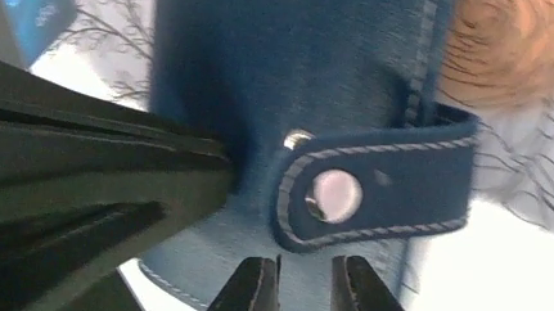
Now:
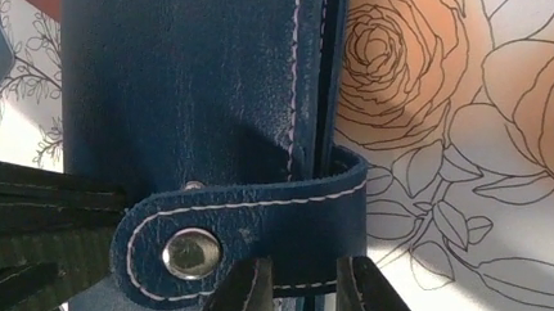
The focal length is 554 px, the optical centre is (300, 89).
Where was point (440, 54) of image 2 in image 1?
[549, 19]
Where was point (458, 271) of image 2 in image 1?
[551, 220]
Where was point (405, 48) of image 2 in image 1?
[514, 12]
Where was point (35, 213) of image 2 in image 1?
[151, 152]
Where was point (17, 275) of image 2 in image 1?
[118, 214]
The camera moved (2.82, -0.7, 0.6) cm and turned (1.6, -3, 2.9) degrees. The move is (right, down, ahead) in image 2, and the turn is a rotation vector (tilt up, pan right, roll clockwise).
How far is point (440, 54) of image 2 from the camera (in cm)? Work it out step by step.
In image 1: (549, 19)
Lens distortion: small
With the camera's turn undone = (549, 19) rotated by (-1.6, 3, -2.9) degrees = (580, 20)
Parallax in x = 580 - 440 = 140 px
Pixels from centre = 580 - 300 = 280 px
Depth = (focal length × move right - pixels from centre × move ahead) / parallax = (554 × 2.82 - 280 × 0.6) / 140 = (1562.28 - 168) / 140 = 1394.28 / 140 = 10.0 cm
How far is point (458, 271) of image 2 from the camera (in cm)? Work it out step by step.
In image 1: (551, 220)
Lens distortion: small
With the camera's turn undone = (551, 220) rotated by (-1.6, 3, -2.9) degrees = (596, 226)
Parallax in x = 596 - 458 = 138 px
Pixels from centre = 596 - 300 = 296 px
Depth = (focal length × move right - pixels from centre × move ahead) / parallax = (554 × 2.82 - 296 × 0.6) / 138 = (1562.28 - 177.6) / 138 = 1384.68 / 138 = 10.0 cm
